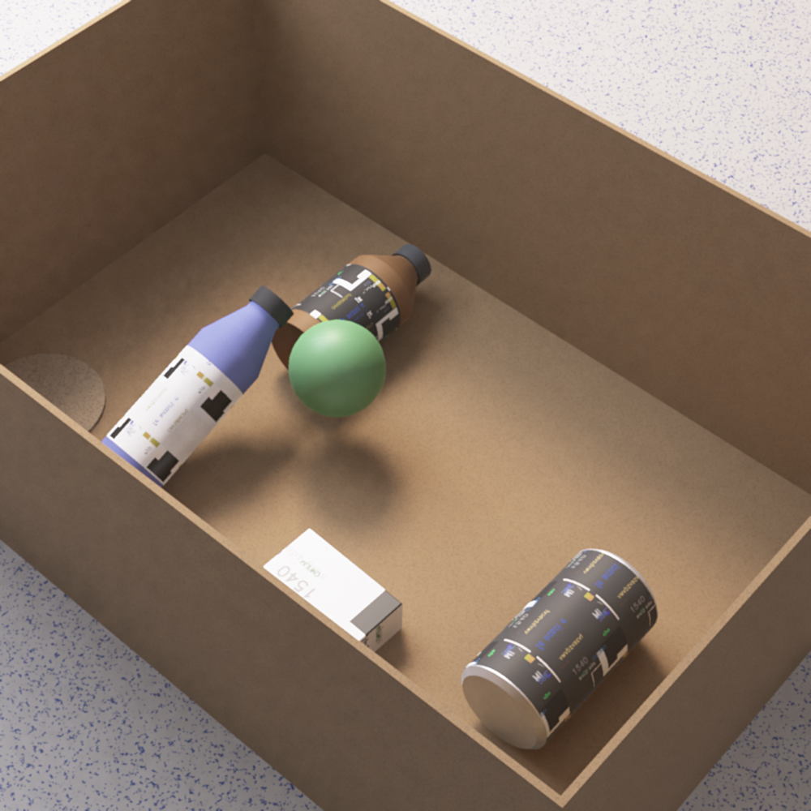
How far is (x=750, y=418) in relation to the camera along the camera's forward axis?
45.39 inches

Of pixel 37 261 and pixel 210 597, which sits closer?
pixel 210 597

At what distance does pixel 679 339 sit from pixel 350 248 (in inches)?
11.37

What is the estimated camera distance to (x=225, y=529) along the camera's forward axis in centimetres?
113.6

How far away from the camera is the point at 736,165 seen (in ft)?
4.52

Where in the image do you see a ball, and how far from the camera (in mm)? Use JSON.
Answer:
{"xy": [336, 368], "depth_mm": 1110}

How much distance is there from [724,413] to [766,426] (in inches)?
1.36

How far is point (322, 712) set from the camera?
91.0 cm

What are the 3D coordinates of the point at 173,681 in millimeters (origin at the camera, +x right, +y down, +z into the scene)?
(-147, 175, 1059)

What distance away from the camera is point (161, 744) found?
1035 millimetres

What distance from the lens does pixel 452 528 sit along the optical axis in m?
1.14

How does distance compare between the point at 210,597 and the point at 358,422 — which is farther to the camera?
the point at 358,422

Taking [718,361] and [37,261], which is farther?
[37,261]

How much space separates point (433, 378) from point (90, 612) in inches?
12.00

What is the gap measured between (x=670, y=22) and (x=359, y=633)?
2.341 feet

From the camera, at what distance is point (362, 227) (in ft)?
4.34

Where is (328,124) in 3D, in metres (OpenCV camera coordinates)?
(-0.059, -0.217, 1.290)

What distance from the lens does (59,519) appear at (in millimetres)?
1020
